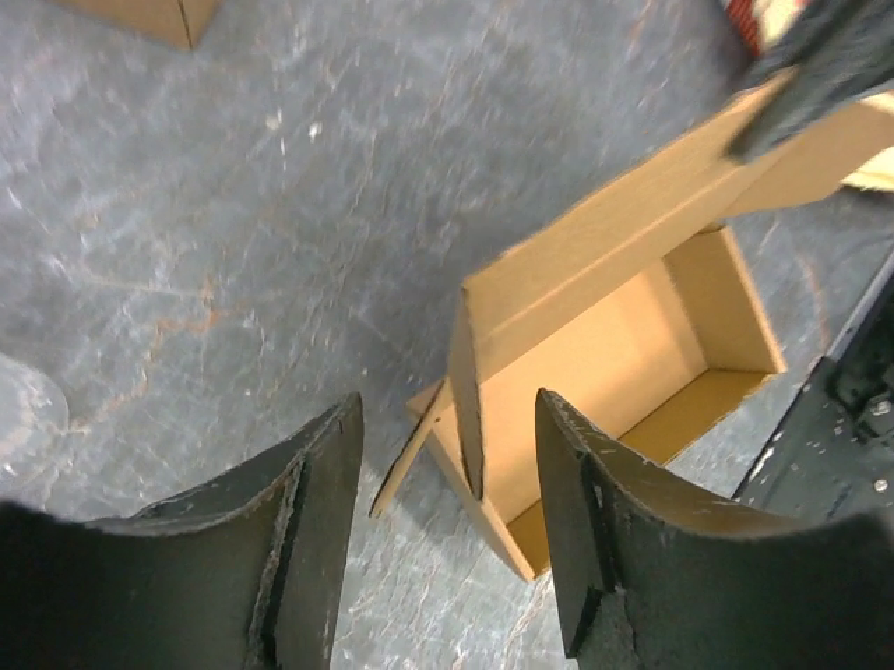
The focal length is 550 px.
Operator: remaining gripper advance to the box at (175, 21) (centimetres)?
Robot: Roughly 25.9 centimetres.
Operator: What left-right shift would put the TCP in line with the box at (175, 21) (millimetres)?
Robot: My estimate is 157 millimetres left.
